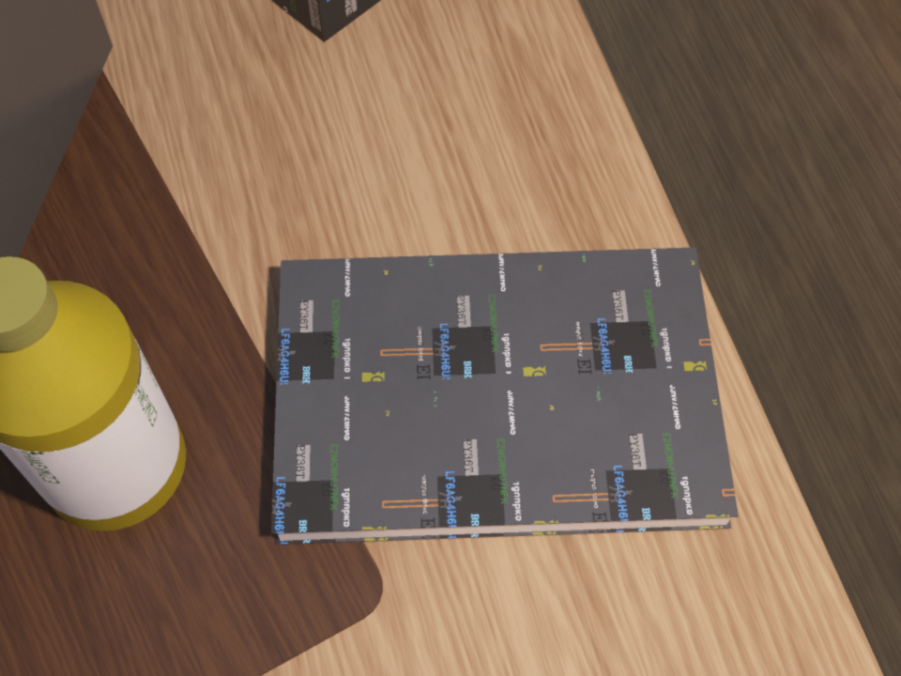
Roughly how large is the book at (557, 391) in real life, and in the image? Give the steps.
Physical size ≈ 19.9 cm
Opposite edges: (276, 402), (717, 386)
Apparent size = √((717 - 276)² + (402 - 386)²) = 441 px
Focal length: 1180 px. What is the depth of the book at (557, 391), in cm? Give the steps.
Distance = focal length × physical size / apparent size = 1180 × 19.9 / 441 = 53.2 cm
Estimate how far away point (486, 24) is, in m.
0.659
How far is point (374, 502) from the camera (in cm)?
50.9
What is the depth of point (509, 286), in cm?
55.9
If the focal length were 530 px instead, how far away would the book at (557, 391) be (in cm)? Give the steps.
Distance = focal length × physical size / apparent size = 530 × 19.9 / 441 = 23.9 cm
